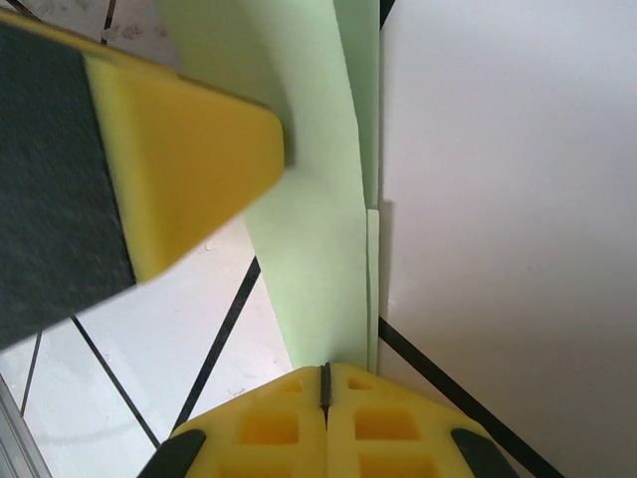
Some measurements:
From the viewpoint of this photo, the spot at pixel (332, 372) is 8.4cm away.
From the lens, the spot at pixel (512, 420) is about 7.4cm away.
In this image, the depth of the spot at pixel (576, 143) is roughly 6.4cm.
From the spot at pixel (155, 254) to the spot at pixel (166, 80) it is 2.7cm.
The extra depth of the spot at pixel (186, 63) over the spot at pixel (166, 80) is 5.5cm.
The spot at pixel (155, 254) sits 6.4cm from the camera.
